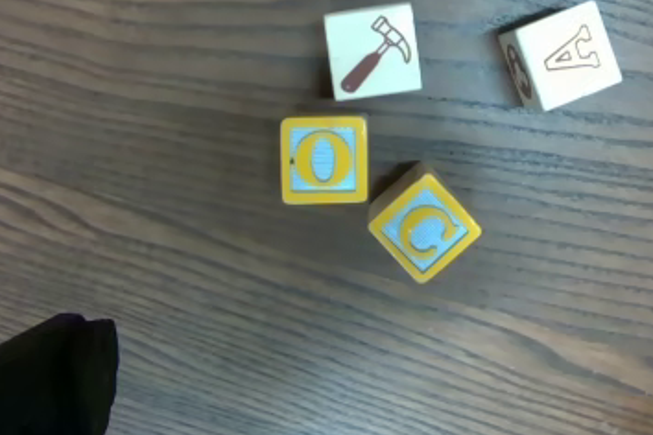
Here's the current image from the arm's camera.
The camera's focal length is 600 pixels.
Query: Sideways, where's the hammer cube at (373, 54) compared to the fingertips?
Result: Left by 0.005 m
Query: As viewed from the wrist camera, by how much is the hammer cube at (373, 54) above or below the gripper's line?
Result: Up by 0.009 m
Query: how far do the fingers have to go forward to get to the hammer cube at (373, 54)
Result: 0.125 m
